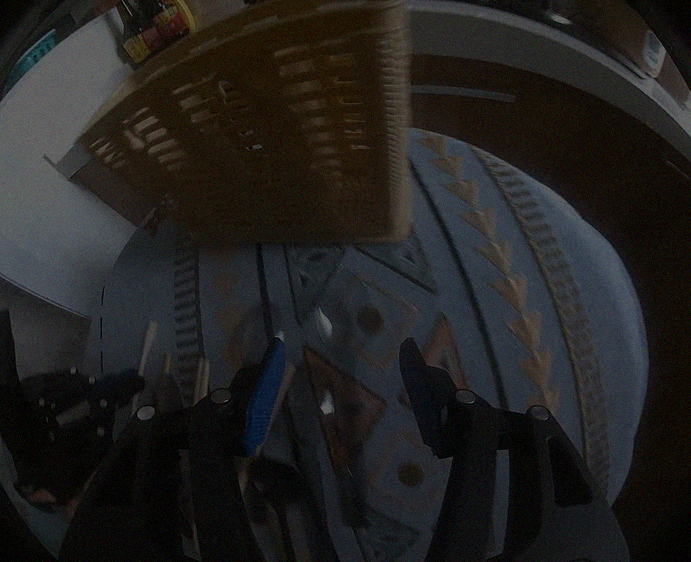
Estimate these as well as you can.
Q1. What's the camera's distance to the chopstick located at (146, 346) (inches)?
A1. The camera is 7.6 inches from the chopstick located at (146, 346).

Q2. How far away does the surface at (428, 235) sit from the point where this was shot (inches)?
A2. 6.9 inches.

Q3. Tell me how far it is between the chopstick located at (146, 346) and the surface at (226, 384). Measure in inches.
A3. I get 4.1 inches.

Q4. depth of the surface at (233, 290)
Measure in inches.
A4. About 7.5 inches from the camera.

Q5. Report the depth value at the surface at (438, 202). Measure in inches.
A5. Its depth is about 7.1 inches.

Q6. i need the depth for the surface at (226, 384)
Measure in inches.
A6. Roughly 6.7 inches from the viewpoint.

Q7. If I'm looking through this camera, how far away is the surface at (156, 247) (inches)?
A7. Depth: 8.9 inches.

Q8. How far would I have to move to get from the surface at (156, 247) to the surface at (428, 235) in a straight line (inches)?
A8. It's about 10.2 inches.

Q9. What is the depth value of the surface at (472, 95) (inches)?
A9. I'd estimate 7.7 inches.

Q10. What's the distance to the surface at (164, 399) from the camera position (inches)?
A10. I'd say 6.9 inches.

